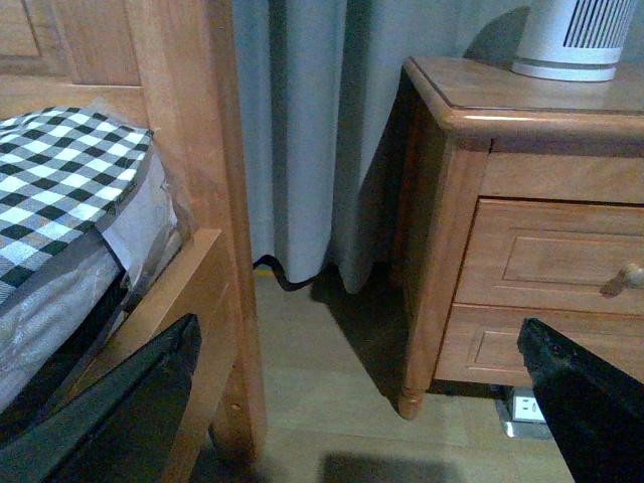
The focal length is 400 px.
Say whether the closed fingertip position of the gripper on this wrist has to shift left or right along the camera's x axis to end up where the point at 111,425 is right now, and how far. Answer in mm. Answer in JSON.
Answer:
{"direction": "left", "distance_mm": 44}

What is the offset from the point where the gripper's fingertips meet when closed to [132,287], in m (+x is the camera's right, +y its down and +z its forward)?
(-0.127, 0.004, 0.148)

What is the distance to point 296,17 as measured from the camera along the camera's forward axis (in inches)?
24.52

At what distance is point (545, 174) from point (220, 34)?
324 millimetres

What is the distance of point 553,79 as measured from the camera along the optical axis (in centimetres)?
50.4

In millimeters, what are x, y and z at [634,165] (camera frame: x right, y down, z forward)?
(300, -78, 381)

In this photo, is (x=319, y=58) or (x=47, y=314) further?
(x=319, y=58)

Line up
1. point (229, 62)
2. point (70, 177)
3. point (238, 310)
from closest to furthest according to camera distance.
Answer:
point (70, 177) < point (229, 62) < point (238, 310)

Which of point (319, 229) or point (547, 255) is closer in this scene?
point (547, 255)

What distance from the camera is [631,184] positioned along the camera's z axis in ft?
1.281

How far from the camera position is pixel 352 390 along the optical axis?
0.697 metres

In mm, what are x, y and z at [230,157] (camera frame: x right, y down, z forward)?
(-80, -79, 354)

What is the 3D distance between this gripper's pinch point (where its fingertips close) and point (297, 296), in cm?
82.1

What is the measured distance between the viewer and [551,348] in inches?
3.52

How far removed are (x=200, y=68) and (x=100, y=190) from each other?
11.5cm

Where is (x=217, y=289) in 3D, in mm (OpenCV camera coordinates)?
(-93, 38, 361)

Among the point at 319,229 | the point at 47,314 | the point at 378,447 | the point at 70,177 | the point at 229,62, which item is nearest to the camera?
the point at 47,314

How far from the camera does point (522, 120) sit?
14.19 inches

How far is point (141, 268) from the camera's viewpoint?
259mm

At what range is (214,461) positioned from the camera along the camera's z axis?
1.913 feet

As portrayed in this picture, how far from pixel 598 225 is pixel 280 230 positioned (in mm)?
602

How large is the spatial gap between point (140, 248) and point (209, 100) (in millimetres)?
123

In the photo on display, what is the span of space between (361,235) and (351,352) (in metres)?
0.233

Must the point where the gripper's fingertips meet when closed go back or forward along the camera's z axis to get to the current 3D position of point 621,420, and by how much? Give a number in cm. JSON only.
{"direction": "back", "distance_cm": 3.0}

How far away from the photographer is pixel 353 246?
840 millimetres

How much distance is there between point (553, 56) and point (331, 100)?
0.349 m

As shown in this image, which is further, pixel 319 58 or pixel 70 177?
pixel 319 58
